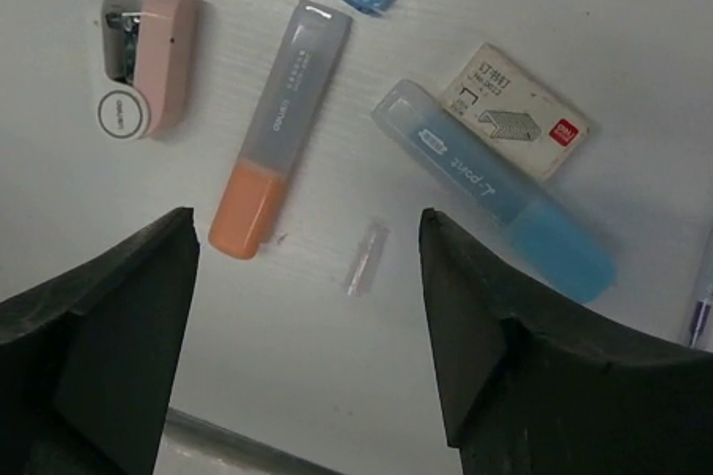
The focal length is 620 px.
(1) Is the pink stapler less than 20 centimeters from the gripper's fingertips? Yes or no?
Solution: Yes.
